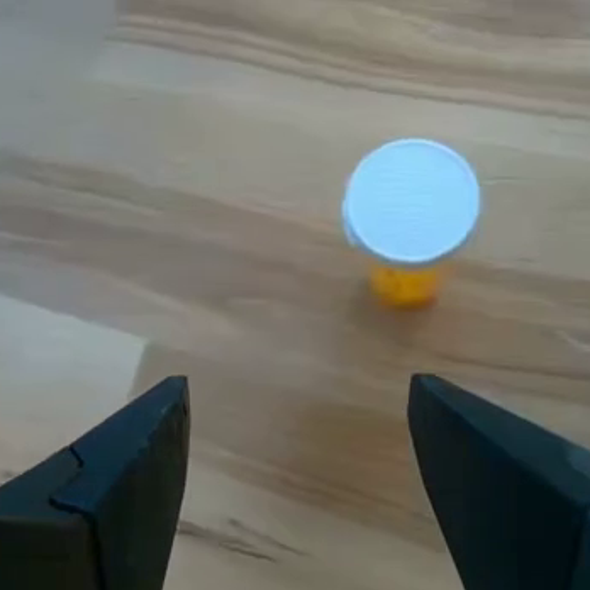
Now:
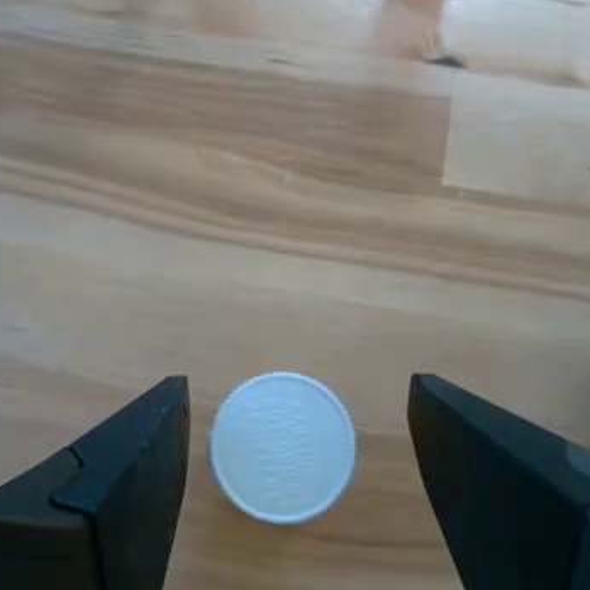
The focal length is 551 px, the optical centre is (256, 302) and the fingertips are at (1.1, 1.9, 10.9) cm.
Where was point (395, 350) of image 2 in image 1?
[541, 193]
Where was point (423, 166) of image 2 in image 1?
[581, 10]
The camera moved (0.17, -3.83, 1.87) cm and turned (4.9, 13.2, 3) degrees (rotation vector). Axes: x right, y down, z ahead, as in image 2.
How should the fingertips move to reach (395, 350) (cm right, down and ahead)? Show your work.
Same point in image 1: (541, 193)
Lens distortion: small
Corrected for the turn = (541, 193) rotated by (-4.9, -13.2, -3) degrees = (388, 238)
Parallax in y = 238 - 350 = -112 px
Pixels from centre = 238 - 302 = -64 px
Depth = (focal length * move down - pixels from centre * move ahead) / parallax = (551 * (-3.83) - (-64) * 1.87) / (-112) = (-2110.33 - (-119.68)) / (-112) = -1990.65 / (-112) = 17.8 cm
Right of the camera = (x - centre x) * depth / focal length = (395 - 256) * 17.8 / 551 = 4.5 cm
Down from the camera = (y - centre y) * depth / focal length = (350 - 302) * 17.8 / 551 = 1.6 cm
Offset = (right, down, depth) - fingertips = (4.5, 1.6, 17.8) - (1.1, 1.9, 10.9) = (3.4, -0.3, 6.9) cm
Between the fingers? no
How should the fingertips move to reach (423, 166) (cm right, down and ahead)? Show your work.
Same point in image 1: (581, 10)
Lens distortion: small
Corrected for the turn = (581, 10) rotated by (-4.9, -13.2, -3) degrees = (407, 80)
Parallax in y = 80 - 166 = -86 px
Pixels from centre = 80 - 302 = -222 px
Depth = (focal length * move down - pixels from centre * move ahead) / parallax = (551 * (-3.83) - (-222) * 1.87) / (-86) = (-2110.33 - (-415.14)) / (-86) = -1695.19 / (-86) = 19.7 cm
Right of the camera = (x - centre x) * depth / focal length = (423 - 256) * 19.7 / 551 = 6.0 cm
Down from the camera = (y - centre y) * depth / focal length = (166 - 302) * 19.7 / 551 = -4.9 cm
Offset = (right, down, depth) - fingertips = (6.0, -4.9, 19.7) - (1.1, 1.9, 10.9) = (4.9, -6.8, 8.8) cm
Between the fingers? no
